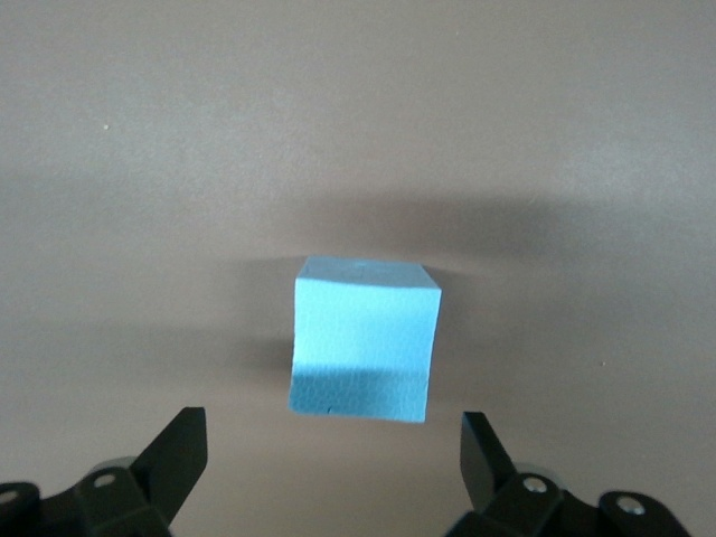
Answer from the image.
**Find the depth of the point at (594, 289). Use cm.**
23.5 cm

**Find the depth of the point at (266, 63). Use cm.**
21.1 cm

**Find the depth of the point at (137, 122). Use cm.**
21.4 cm

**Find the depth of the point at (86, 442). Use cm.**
24.1 cm

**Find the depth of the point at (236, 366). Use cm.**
23.6 cm

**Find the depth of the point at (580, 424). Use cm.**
24.7 cm

